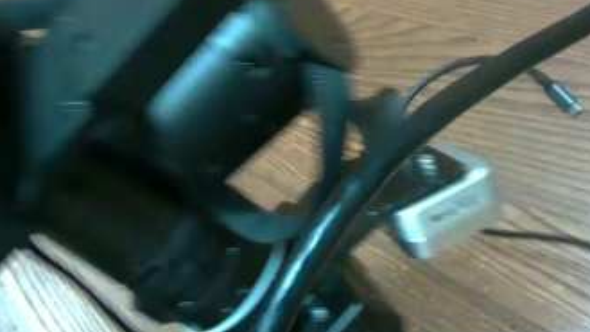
pixel [214, 130] camera range ... 15.8 centimeters
depth at pixel [13, 43] ... 18.0 centimeters
Euclidean pixel [574, 297]–pixel [13, 43] ... 37.8 centimeters
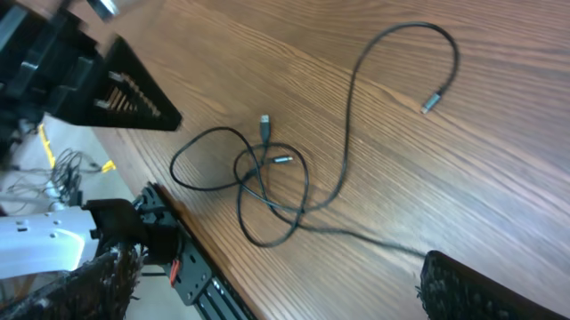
pixel [251, 38] camera range ... 57.3 centimeters
depth at pixel [508, 79] ... 33.7 centimeters
Euclidean pixel [48, 52]–pixel [82, 144] ... 287.7 centimeters
